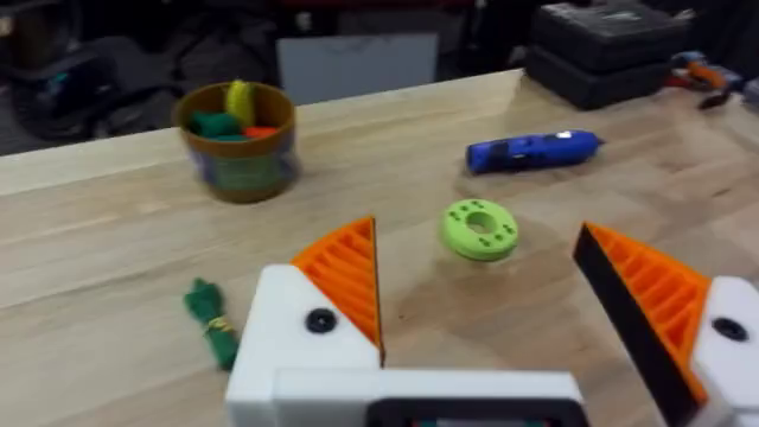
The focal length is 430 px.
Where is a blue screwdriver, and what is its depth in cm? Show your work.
Pixel: (528, 152)
Edge pixels: (532, 135), (536, 167)
Span in pixels = √((536 − 532)² + (167 − 135)²) = 32 px
Real span ≈ 4.6 cm
Depth = focal length × real span ÷ span in pixels = 430 × 4.6 ÷ 32 = 61.8 cm
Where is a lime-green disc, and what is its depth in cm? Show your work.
Pixel: (480, 231)
Edge pixels: (442, 230), (517, 230)
Span in pixels = 517 − 442 = 75 px
Real span ≈ 8.8 cm
Depth = focal length × real span ÷ span in pixels = 430 × 8.8 ÷ 75 = 50.5 cm
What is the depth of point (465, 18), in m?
2.73
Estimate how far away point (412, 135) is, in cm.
67.2
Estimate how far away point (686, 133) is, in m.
0.73
